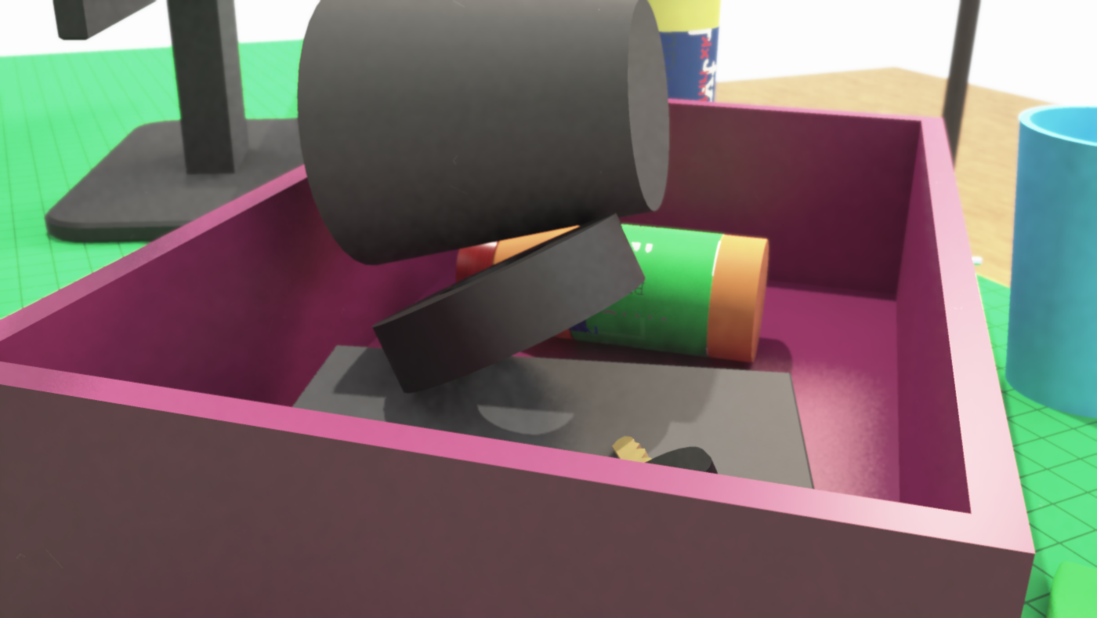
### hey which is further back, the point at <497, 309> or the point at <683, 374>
The point at <683, 374>

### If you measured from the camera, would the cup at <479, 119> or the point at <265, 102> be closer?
The cup at <479, 119>

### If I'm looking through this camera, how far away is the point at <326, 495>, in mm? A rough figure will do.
187 mm

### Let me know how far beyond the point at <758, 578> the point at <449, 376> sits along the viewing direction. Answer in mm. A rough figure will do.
92 mm

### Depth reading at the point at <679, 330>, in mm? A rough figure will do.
366 mm

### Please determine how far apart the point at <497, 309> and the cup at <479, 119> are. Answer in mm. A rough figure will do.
58 mm

